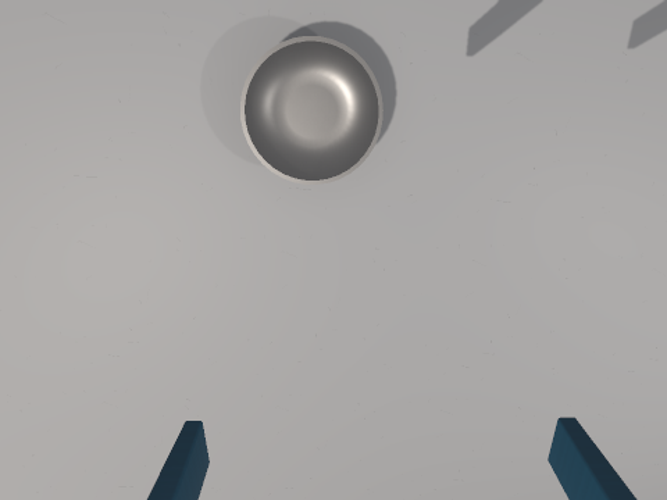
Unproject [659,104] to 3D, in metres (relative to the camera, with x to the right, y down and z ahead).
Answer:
(0.244, -0.109, 0.336)

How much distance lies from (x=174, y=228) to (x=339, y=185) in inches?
5.32

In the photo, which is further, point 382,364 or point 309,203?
point 382,364

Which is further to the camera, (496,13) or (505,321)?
(505,321)

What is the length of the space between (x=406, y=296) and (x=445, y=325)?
48 mm

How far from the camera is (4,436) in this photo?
0.419m

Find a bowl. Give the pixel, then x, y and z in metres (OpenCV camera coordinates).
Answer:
(311, 110), at (-0.016, -0.100, 0.319)

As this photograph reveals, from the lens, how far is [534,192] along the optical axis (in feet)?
1.169

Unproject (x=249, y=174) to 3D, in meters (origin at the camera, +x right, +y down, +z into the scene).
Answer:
(-0.064, -0.058, 0.338)

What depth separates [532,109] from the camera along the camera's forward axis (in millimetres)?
332

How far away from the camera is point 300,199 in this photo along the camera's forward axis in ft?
1.140

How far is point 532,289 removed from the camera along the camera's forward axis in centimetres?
39.0

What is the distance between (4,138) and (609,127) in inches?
17.61

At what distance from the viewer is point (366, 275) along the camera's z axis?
0.376 m

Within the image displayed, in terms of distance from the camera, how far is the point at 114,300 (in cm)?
37.1

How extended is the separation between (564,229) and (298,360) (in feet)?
0.838

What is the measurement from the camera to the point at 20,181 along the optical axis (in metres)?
0.330
